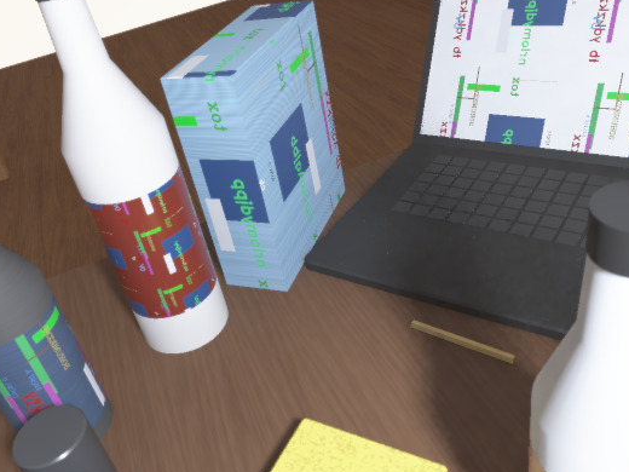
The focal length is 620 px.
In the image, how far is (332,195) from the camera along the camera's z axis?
641 millimetres

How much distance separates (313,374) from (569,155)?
1.139 ft

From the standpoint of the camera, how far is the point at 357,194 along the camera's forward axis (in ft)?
2.192

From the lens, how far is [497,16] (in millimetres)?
654

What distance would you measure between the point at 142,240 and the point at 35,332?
9.9 centimetres

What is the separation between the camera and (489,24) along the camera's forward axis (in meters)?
0.659

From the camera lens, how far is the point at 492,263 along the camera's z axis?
522 mm

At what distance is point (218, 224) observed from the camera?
534mm

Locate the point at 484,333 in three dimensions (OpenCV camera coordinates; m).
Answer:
(0.127, 0.073, 0.477)

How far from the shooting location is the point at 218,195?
513mm

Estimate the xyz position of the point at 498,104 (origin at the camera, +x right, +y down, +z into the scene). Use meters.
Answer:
(0.191, -0.137, 0.660)

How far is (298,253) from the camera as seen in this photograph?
0.571 m

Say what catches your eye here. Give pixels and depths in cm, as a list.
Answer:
- bottle [618,404]: 22.0 cm
